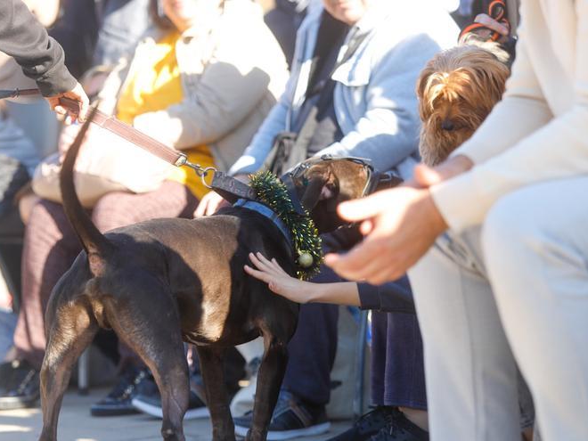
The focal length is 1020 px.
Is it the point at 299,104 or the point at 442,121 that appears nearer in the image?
the point at 442,121

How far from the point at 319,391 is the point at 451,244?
215 cm

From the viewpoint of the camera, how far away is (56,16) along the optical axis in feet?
21.1

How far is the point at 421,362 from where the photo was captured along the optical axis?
3.31 meters

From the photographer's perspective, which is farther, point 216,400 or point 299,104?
point 299,104

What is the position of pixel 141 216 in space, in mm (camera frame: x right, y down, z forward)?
(-700, -20, 4641)

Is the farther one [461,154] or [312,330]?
[312,330]

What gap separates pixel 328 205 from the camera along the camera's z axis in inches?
148

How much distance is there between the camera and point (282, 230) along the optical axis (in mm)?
3554

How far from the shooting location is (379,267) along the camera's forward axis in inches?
74.7

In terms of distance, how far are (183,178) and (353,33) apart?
108 centimetres

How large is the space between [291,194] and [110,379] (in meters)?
2.37

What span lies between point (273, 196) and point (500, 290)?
1.78 metres

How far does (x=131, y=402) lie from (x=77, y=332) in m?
1.87

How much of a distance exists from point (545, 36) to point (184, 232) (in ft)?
4.68

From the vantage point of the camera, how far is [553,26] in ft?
7.05

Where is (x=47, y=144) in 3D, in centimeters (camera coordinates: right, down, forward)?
(-148, -45, 605)

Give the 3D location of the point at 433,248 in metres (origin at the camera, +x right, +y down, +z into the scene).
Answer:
(0.30, 0.06, 2.23)

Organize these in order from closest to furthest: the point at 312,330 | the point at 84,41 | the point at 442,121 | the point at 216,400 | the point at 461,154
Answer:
the point at 461,154 → the point at 442,121 → the point at 216,400 → the point at 312,330 → the point at 84,41

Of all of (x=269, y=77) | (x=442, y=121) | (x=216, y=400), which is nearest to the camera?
(x=442, y=121)

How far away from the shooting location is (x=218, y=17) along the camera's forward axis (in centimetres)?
505

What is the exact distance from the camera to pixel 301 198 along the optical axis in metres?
3.72

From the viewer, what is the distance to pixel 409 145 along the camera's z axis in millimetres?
4165
